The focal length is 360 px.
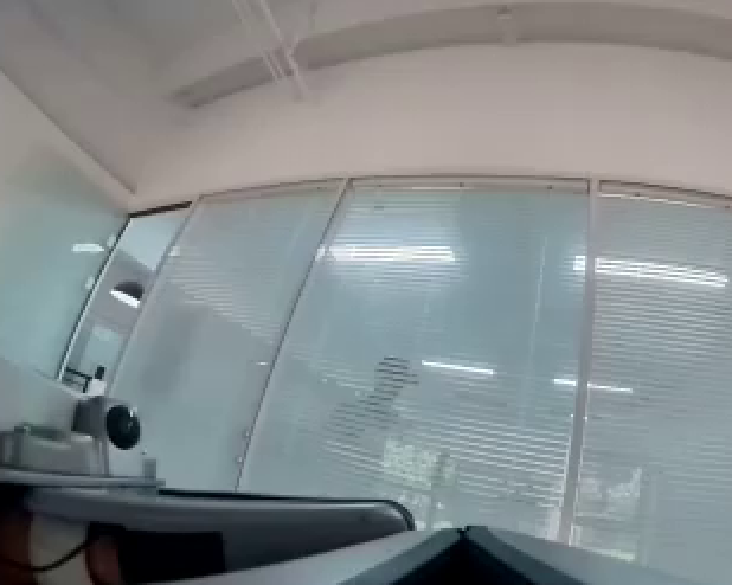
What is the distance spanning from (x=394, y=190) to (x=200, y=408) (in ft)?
4.297

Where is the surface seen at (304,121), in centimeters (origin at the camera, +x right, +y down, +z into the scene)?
(-42.2, -109.2, 231.4)

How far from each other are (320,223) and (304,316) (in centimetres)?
48.6

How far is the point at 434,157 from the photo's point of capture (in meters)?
1.691

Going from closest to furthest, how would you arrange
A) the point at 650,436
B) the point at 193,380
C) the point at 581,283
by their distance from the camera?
the point at 650,436 → the point at 581,283 → the point at 193,380

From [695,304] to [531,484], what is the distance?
863 millimetres

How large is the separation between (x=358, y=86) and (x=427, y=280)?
5.415 feet

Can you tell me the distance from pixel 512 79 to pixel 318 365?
1.851 meters

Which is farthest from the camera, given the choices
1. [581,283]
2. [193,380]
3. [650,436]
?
[193,380]

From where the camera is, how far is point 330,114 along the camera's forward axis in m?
2.237

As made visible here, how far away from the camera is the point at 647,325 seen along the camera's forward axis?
95.2 cm

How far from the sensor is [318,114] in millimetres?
2296

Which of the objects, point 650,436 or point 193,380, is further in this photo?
point 193,380

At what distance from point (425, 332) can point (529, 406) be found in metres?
0.452

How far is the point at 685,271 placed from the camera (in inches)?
38.54

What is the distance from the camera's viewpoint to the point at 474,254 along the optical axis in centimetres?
134.9

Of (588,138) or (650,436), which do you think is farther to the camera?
(588,138)

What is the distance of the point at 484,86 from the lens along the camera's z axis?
1866mm

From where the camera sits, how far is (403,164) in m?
1.742

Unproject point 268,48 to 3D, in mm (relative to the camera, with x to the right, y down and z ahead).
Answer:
(-750, -1722, 2426)

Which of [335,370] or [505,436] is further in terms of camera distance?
[335,370]

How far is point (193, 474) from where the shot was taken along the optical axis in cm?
139.6

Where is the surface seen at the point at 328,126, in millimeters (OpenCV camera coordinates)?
(-253, -997, 2172)
